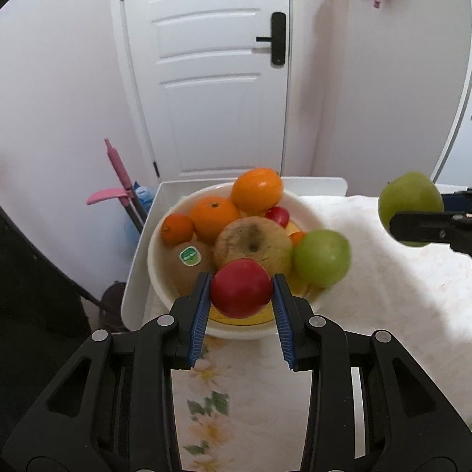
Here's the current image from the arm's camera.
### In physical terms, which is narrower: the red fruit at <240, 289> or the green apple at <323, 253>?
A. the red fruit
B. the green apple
A

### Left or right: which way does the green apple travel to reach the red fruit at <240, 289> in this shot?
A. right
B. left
B

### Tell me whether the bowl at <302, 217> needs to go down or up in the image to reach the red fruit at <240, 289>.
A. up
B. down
B

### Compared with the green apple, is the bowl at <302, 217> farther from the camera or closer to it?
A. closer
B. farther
B

